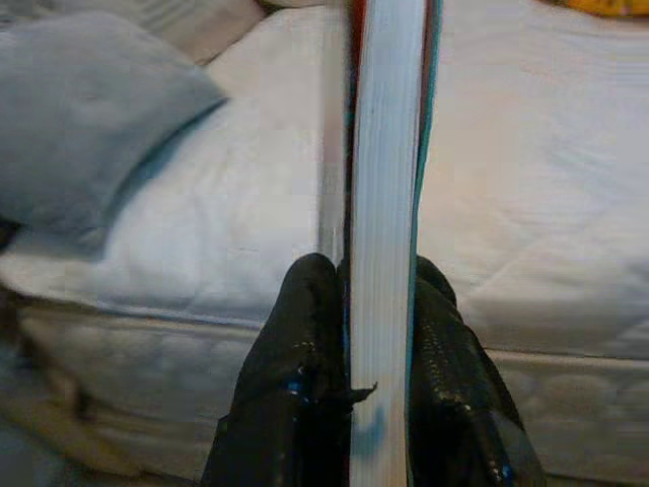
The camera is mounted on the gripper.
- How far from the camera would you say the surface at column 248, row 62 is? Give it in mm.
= 879
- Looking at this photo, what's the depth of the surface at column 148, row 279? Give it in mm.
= 457
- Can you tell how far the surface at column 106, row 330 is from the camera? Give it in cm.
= 49.8
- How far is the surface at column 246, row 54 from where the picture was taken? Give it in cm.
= 93.1
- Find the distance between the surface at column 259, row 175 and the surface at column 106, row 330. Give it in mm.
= 262
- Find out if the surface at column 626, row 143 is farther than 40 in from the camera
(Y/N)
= N
